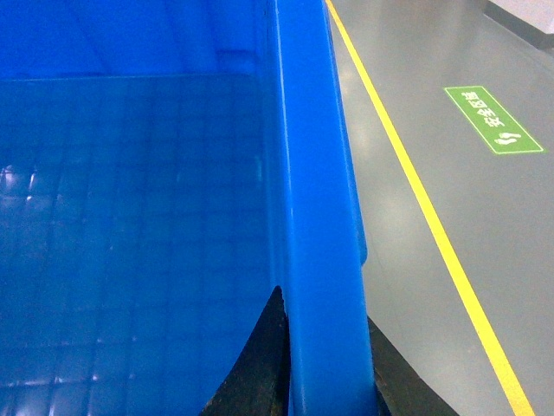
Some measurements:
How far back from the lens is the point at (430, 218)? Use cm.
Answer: roughly 148.5cm
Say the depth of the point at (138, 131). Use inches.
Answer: roughly 10.6in
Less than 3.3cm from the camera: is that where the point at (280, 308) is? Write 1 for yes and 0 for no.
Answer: 0
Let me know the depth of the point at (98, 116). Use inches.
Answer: roughly 10.8in
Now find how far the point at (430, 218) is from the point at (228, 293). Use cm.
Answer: roughly 142.7cm
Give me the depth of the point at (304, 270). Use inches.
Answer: roughly 2.9in
